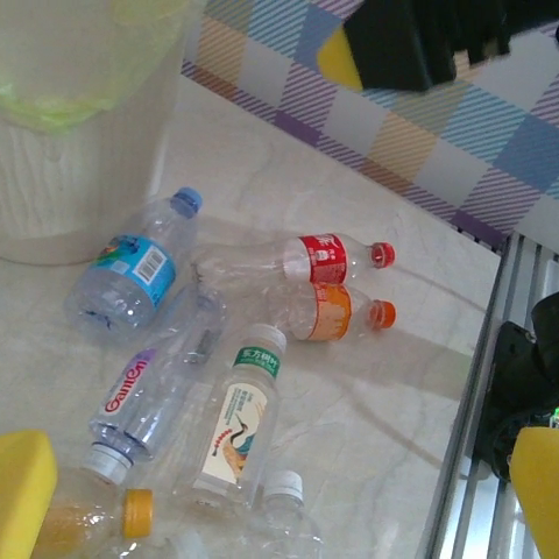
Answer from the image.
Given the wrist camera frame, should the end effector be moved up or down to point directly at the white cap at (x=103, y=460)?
down
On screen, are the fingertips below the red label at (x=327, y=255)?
yes
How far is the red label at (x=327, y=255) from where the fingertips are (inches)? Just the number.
15.6
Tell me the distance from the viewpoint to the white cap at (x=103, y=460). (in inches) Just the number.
12.4
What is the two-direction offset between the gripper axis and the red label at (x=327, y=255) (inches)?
right by 2.0, down by 4.5
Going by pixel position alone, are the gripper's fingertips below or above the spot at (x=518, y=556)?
above
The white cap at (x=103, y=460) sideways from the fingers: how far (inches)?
left by 4.8
